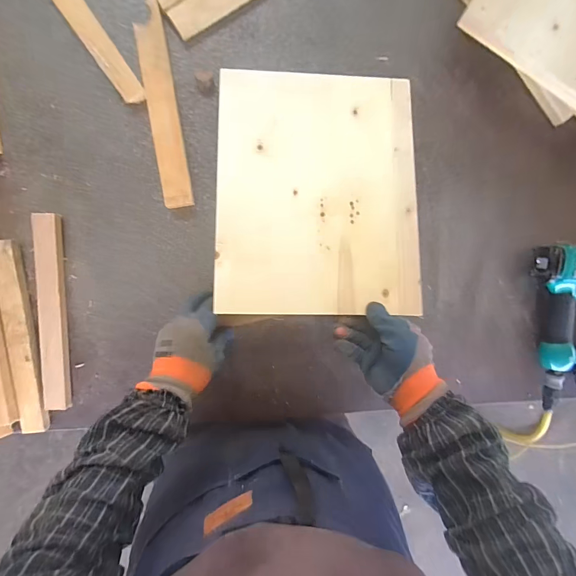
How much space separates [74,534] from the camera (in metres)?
0.31

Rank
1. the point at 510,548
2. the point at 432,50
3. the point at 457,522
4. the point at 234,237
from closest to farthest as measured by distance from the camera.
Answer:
the point at 510,548 < the point at 457,522 < the point at 234,237 < the point at 432,50

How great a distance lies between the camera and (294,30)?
0.53m

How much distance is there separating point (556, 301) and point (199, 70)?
0.65 meters

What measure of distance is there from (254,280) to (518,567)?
0.40 meters

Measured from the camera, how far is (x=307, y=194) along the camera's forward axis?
1.614 feet

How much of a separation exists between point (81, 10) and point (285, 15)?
0.964ft

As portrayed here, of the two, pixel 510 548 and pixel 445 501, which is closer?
pixel 510 548

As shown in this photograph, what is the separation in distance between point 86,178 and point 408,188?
0.47 m

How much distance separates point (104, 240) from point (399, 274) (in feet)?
1.43

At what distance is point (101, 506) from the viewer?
338 millimetres

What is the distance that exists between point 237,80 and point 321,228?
0.25m

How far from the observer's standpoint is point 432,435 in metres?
0.37

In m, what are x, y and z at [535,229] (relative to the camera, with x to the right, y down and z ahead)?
(0.386, -0.092, 0.535)

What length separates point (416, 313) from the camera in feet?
1.58

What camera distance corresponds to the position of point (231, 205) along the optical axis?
18.93 inches

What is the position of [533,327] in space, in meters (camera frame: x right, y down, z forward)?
(0.400, 0.064, 0.558)

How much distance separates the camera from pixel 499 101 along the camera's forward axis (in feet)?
1.77

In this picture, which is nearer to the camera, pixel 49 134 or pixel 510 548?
pixel 510 548

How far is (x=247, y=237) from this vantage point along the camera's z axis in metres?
0.48

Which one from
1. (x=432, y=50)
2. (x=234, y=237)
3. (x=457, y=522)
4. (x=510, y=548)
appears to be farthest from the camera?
(x=432, y=50)

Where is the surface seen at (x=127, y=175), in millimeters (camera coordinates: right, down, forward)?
(-238, -167, 509)
